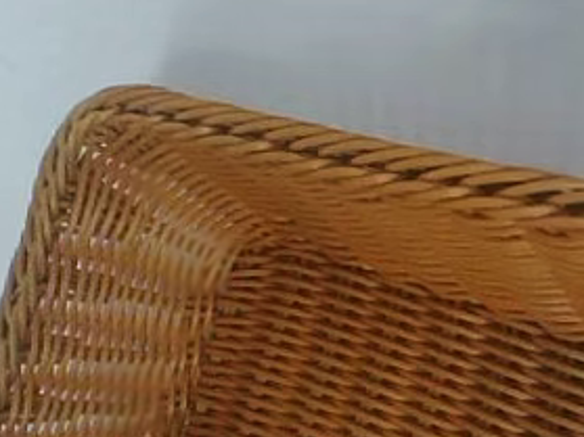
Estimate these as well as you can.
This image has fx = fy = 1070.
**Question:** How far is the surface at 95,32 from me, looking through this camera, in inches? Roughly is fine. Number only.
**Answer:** 20

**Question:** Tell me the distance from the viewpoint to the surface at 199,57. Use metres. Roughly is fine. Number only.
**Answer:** 0.46

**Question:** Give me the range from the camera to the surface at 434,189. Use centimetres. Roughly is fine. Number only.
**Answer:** 28

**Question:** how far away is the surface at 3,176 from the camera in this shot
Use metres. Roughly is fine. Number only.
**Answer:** 0.51

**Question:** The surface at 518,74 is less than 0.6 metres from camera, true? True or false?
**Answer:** True

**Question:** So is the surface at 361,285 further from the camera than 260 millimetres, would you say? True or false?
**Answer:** True

